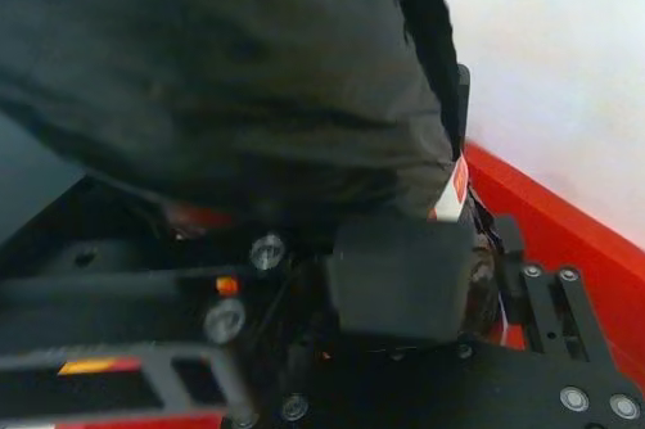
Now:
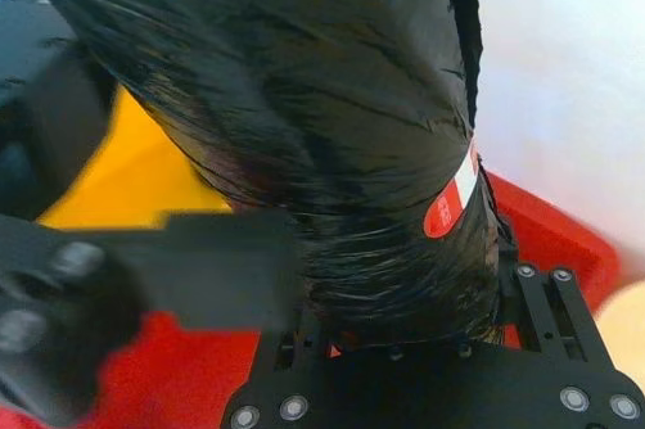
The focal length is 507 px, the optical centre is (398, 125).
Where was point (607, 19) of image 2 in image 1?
out of view
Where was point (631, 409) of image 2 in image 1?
on the gripper
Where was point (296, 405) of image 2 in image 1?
moved
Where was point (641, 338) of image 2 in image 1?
out of view
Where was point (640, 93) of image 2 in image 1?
out of view
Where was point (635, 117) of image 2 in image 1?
out of view
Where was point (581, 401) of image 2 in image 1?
on the gripper
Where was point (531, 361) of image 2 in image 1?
on the gripper
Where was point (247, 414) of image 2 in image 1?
on the gripper
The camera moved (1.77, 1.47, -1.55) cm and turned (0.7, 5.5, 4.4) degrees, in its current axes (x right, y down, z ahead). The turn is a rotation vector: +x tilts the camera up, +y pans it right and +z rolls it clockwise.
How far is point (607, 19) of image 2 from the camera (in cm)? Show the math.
Match in image 1: out of view, so can't triangulate
Depth by eye ~ 20.3 cm
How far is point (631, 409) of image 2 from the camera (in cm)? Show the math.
Match in image 1: it moves with the camera, so can't triangulate
Depth by eye ~ 9.7 cm
